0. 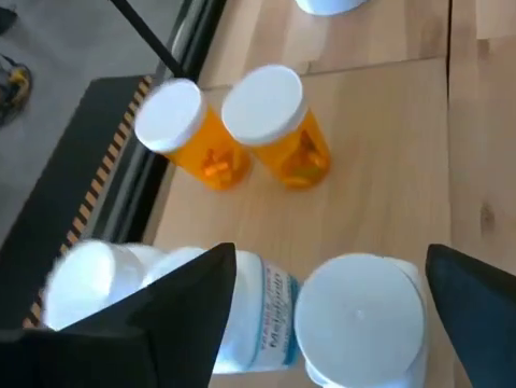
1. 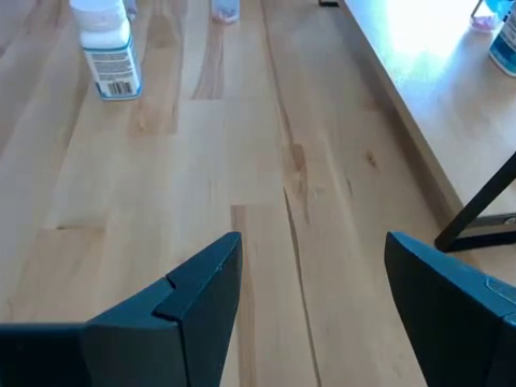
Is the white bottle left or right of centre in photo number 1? left
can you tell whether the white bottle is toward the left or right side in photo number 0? right
